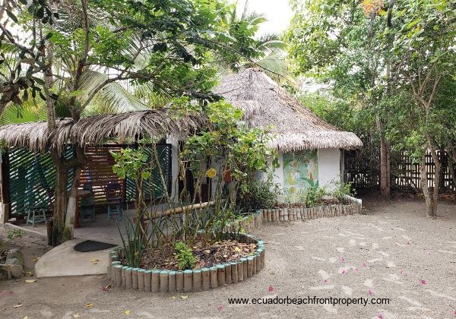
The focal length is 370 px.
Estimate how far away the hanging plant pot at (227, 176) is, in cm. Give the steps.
Opposite edges: (227, 168), (228, 183)
Actual size ≈ 22.5 cm
Size in the image = √((228 - 227)² + (183 - 168)²) = 15 px
Distance = focal length × actual size / size in the image = 370 × 22.5 / 15 = 555.0 cm
